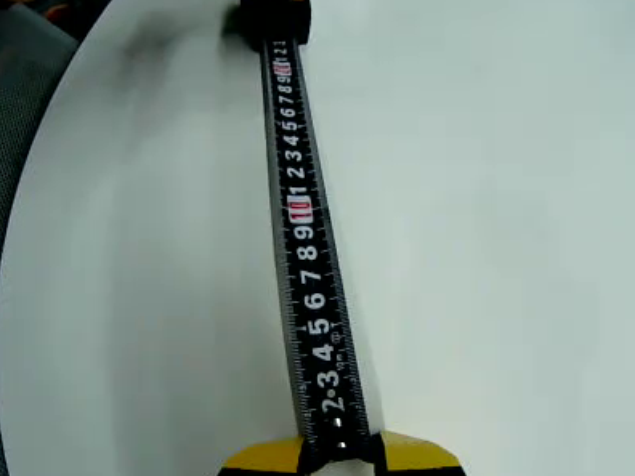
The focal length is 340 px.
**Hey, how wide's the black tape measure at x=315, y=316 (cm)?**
approx. 2.3 centimetres

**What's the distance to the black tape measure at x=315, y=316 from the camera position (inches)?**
approx. 4.9 inches

